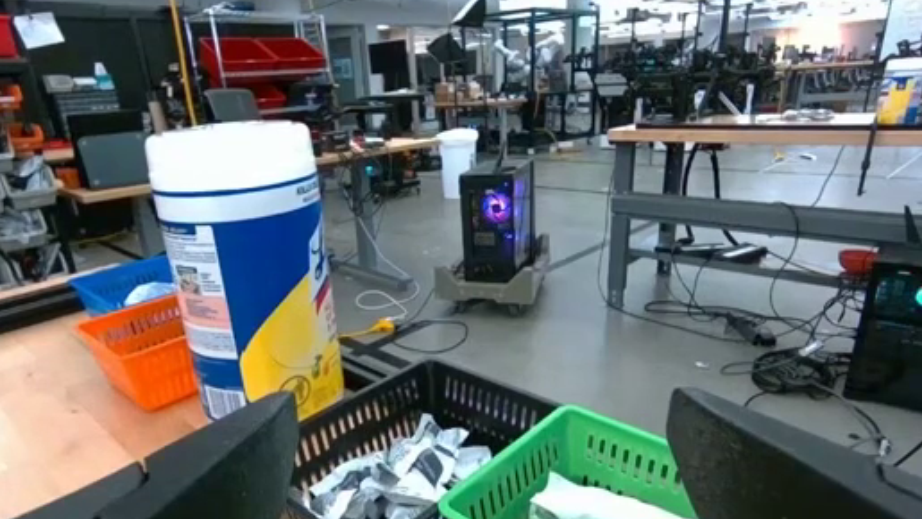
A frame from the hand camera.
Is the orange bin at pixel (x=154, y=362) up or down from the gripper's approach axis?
down
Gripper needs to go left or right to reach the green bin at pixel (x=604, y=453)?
right
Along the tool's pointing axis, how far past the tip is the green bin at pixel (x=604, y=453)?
approx. 0.173 metres
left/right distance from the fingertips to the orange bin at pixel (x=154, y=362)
left by 0.218 metres
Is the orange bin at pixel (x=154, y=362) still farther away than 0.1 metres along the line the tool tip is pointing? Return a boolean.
true
